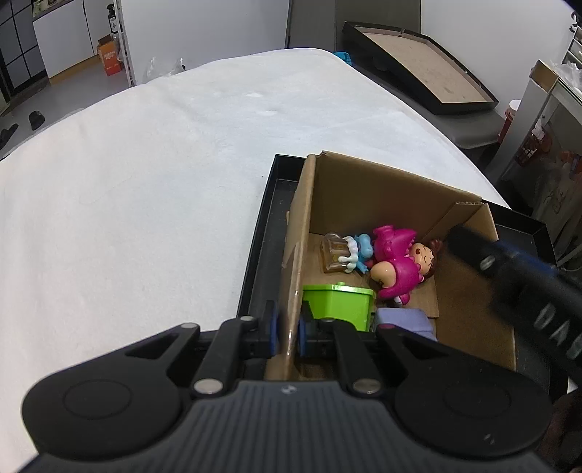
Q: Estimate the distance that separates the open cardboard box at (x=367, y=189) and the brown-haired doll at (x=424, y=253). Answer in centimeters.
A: About 7.7 cm.
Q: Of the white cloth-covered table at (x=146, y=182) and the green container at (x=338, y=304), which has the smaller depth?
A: The green container.
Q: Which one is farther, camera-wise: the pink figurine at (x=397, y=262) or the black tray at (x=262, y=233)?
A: The black tray.
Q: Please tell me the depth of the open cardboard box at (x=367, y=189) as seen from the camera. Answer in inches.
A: About 7.2 in.
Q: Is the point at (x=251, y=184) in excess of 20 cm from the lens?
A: Yes.
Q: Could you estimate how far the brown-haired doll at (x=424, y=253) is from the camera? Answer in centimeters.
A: About 20.5 cm.
